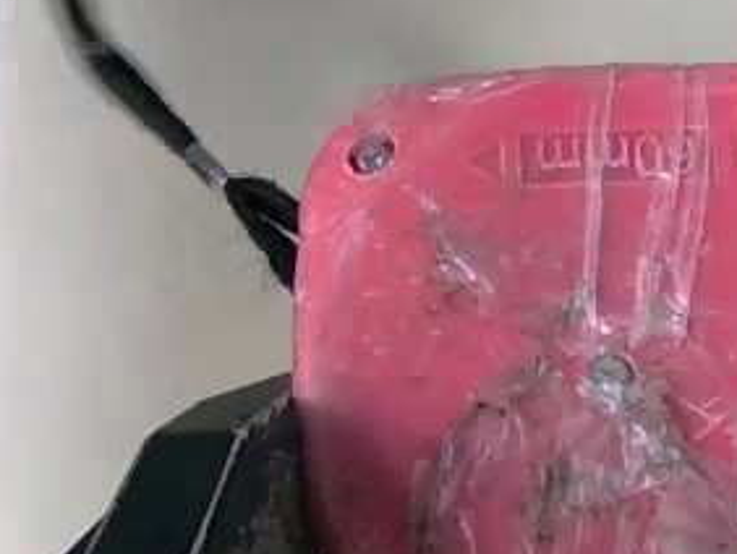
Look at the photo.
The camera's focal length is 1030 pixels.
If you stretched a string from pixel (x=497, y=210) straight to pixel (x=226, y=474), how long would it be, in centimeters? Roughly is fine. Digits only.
3
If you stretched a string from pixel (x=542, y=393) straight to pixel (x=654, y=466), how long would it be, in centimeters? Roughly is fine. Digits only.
1
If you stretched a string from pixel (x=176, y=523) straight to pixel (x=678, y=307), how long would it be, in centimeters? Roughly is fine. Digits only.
4
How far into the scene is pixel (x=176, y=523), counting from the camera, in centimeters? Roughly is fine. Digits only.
7
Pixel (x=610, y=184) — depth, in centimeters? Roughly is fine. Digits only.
9
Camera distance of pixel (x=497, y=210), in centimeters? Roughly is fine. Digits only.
9
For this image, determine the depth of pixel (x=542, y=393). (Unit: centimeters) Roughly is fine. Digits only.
8
